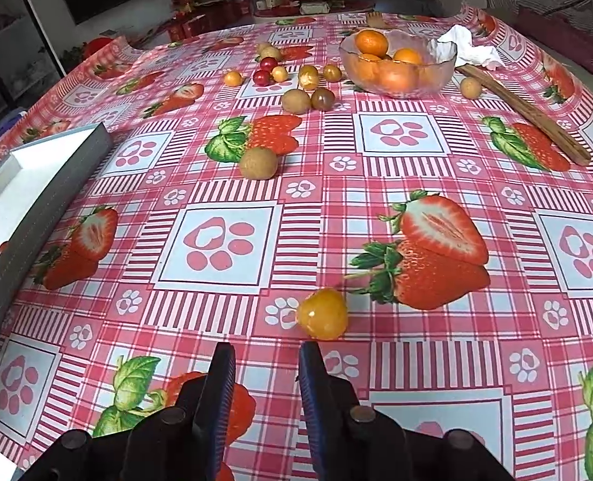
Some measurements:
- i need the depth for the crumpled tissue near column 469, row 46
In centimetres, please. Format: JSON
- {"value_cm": 32.5}
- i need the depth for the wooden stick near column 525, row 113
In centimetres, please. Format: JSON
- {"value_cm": 26.1}
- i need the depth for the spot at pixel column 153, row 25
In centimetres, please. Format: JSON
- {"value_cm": 251.1}
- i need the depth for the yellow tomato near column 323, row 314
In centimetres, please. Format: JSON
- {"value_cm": 14.4}
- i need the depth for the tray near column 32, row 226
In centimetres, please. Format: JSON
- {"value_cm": 21.7}
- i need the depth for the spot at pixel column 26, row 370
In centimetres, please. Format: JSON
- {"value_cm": 15.3}
